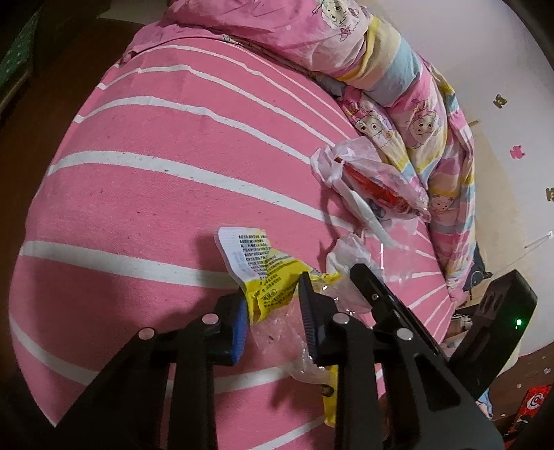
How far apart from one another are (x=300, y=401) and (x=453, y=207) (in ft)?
2.745

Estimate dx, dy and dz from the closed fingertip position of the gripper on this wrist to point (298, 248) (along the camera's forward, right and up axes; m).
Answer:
(0.046, 0.019, 0.016)

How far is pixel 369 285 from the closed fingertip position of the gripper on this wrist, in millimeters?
81

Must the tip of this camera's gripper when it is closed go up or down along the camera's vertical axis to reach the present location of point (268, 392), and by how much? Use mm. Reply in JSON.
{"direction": "down", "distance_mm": 79}

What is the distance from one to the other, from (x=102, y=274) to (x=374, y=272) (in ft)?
0.667

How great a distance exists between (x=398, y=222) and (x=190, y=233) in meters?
0.227

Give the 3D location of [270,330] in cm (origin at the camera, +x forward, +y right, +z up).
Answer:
(12.0, -0.3, -6.4)

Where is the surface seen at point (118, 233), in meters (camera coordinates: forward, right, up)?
(0.094, -0.086, -0.004)

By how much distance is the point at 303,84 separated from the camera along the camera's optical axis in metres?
0.334

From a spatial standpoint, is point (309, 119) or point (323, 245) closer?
point (323, 245)

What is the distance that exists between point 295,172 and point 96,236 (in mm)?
179

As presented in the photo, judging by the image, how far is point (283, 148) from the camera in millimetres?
208

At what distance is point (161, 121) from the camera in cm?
13.1

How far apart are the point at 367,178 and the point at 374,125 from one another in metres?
0.274

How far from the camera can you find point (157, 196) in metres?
0.114

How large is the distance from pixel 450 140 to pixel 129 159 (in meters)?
0.760

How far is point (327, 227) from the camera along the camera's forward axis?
0.701 feet

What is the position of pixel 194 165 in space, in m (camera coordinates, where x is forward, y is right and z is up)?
(0.136, -0.056, 0.041)

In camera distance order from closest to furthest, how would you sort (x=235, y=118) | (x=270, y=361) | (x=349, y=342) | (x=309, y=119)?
(x=349, y=342), (x=270, y=361), (x=235, y=118), (x=309, y=119)

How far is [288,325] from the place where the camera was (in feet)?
0.391

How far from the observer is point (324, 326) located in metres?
0.077

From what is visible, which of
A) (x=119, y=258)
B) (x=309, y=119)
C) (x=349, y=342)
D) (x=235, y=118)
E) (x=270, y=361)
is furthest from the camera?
(x=309, y=119)

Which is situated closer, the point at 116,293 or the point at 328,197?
the point at 116,293

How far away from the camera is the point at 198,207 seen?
0.129 metres

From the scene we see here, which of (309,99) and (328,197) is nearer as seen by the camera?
(328,197)

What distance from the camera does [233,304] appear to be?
3.52 inches

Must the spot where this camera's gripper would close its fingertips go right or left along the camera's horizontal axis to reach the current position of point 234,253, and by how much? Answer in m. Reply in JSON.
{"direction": "left", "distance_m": 0.022}
